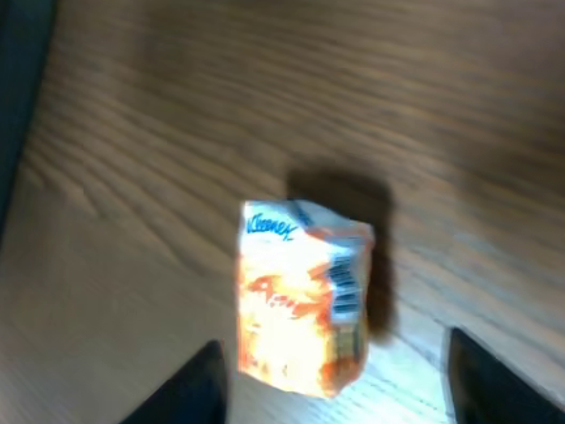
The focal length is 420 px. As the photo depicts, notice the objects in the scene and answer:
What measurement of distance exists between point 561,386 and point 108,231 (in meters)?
0.250

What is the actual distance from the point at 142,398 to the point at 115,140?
0.155 meters

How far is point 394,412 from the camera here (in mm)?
173

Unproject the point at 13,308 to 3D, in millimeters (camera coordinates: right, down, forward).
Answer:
(-194, 70, 326)

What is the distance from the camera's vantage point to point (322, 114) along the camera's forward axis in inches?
7.72

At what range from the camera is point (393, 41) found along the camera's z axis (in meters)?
0.179

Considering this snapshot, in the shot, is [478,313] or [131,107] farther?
[131,107]

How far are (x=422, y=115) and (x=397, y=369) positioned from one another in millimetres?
107

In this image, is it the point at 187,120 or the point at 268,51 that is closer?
the point at 268,51

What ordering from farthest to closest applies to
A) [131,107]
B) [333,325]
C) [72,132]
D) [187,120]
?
1. [72,132]
2. [131,107]
3. [187,120]
4. [333,325]

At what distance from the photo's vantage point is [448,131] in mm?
165

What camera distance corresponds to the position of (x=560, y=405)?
0.141m

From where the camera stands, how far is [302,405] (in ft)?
0.647

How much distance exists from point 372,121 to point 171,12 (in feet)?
0.472

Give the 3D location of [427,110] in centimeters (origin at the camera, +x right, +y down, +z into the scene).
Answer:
(6.0, -4.2, 17.0)

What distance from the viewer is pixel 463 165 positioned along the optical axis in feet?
0.530

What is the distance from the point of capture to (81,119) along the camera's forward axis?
29.1cm

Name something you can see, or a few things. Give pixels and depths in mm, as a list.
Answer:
- pack (300, 311): 155 mm
